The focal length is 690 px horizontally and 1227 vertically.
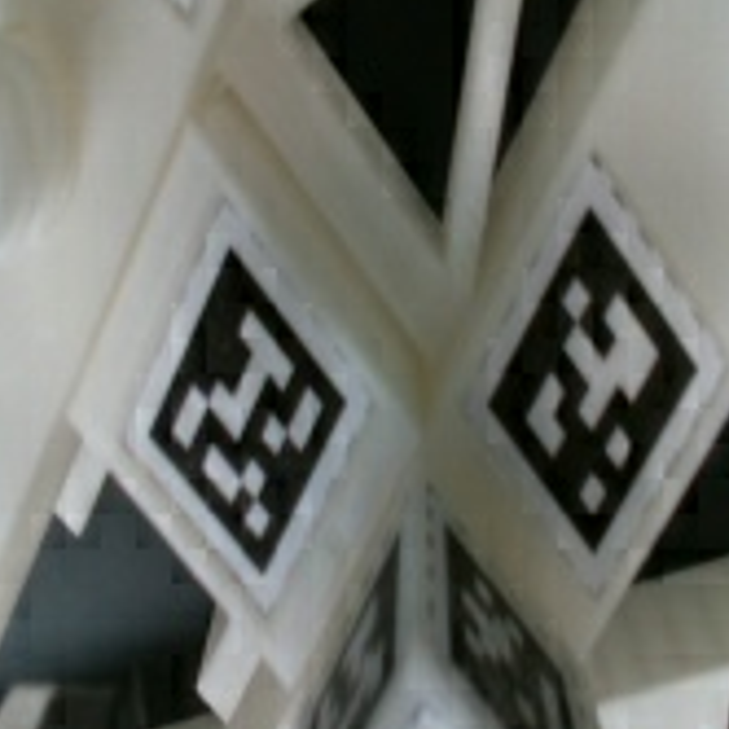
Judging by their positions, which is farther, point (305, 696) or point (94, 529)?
point (94, 529)

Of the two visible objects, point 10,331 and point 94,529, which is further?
point 94,529

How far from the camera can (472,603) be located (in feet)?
0.28

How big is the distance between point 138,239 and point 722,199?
77 mm

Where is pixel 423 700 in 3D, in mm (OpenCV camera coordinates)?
(6, 19, 68)

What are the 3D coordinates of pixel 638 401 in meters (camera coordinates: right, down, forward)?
(0.038, 0.003, 0.094)

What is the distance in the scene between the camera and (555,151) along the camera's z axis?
94 millimetres

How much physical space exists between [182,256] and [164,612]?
0.449 feet

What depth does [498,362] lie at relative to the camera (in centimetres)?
9.5

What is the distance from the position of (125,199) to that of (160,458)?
0.02 meters

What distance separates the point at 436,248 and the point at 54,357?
5.4 centimetres

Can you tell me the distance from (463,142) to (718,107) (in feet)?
0.11

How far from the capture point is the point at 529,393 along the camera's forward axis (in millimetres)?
95

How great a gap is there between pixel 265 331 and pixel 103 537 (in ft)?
0.45

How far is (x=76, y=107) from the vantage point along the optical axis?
91 millimetres

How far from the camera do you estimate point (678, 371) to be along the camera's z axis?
0.09 metres

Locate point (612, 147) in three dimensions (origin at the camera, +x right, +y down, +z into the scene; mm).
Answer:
(32, -16, 89)

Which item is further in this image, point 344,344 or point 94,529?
point 94,529

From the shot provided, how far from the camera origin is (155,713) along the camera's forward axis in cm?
22.4

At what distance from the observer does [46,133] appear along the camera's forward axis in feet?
0.28

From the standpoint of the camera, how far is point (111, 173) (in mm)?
93
